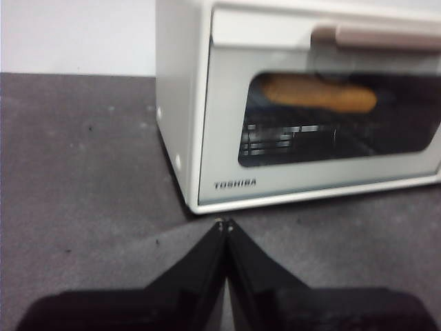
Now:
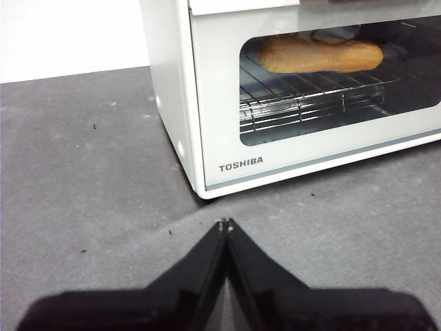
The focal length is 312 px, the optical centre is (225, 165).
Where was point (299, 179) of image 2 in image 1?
[287, 205]
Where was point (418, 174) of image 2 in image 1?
[397, 214]
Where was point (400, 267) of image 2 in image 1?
hidden
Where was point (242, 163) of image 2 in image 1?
[236, 183]
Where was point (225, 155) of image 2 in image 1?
[222, 173]
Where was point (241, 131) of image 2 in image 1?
[240, 153]
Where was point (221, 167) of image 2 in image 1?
[216, 184]
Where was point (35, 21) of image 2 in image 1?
[44, 17]
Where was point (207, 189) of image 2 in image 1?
[199, 204]
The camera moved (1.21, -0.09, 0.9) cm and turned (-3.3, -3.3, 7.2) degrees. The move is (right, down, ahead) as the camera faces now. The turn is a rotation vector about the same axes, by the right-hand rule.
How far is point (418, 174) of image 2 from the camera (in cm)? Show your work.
In image 1: (397, 214)
Lens distortion: small
With the camera's turn undone = (397, 214) rotated by (3.3, 3.3, -7.2) degrees = (424, 173)
Disparity in x = 424 - 418 = 6 px, too small to triangulate
Depth by eye ≈ 32.8 cm
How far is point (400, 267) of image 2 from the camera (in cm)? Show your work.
In image 1: hidden, so can't triangulate
Depth by eye ≈ 23.6 cm
